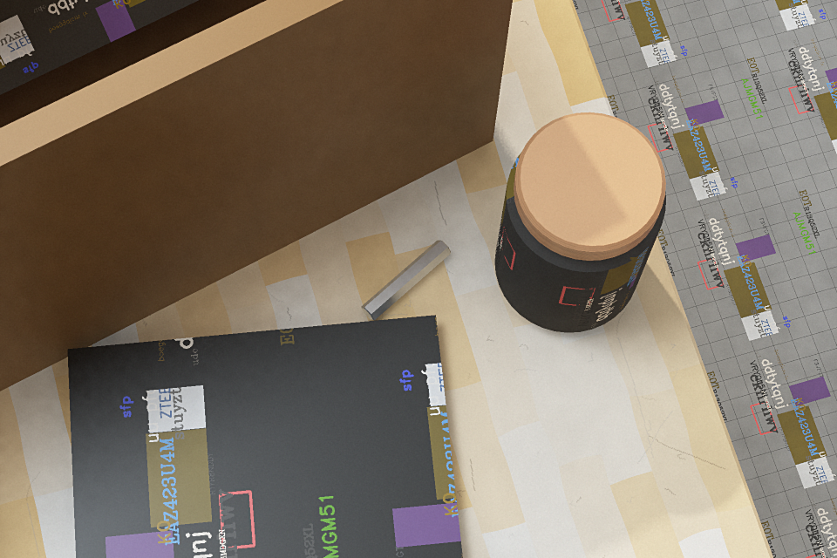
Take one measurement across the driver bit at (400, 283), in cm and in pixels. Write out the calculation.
True size ≈ 5.2 cm
Edges: (366, 314), (446, 244)
Apparent size = √((446 − 366)² + (314 − 244)²) = 106 px
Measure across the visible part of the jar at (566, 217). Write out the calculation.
True size ≈ 6.8 cm
Edges: (505, 192), (651, 251)
Apparent size = √((651 − 505)² + (251 − 192)²) = 157 px
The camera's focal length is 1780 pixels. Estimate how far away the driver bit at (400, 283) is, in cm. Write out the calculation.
Distance = focal length × true size / apparent size = 1780 × 5.2 / 106 = 87.3 cm
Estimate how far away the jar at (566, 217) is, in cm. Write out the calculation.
Distance = focal length × true size / apparent size = 1780 × 6.8 / 157 = 77.1 cm
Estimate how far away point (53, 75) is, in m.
0.898
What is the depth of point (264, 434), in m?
0.830
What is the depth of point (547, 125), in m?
0.774
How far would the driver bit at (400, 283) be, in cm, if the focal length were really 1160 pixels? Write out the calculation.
Distance = focal length × true size / apparent size = 1160 × 5.2 / 106 = 56.9 cm
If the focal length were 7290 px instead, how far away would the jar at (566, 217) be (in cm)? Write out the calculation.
Distance = focal length × true size / apparent size = 7290 × 6.8 / 157 = 315.7 cm
